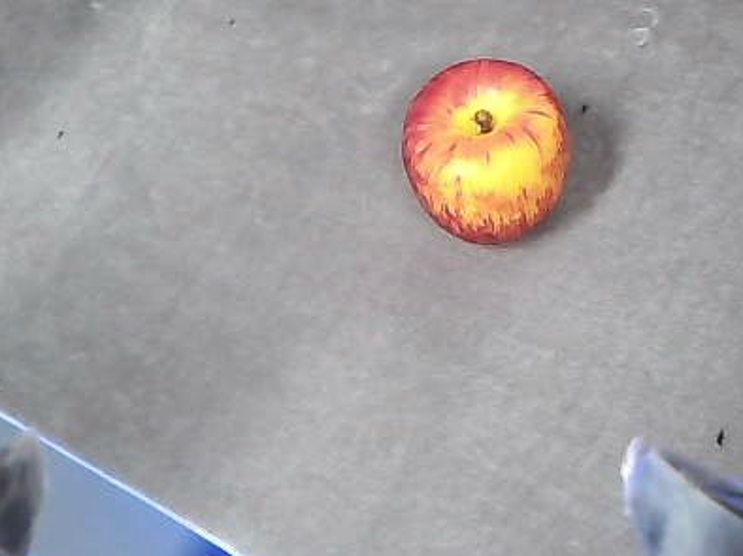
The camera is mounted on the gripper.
Left or right of the gripper: the apple?
=> right
Up or down, and how much, to bring the fingers in line with the apple in the wrist camera picture? In centimeters, please. Use signs: + is down.
=> -1.0
How much reach is still needed along the approach axis to get level with the apple? In centimeters, please.
=> 23.6
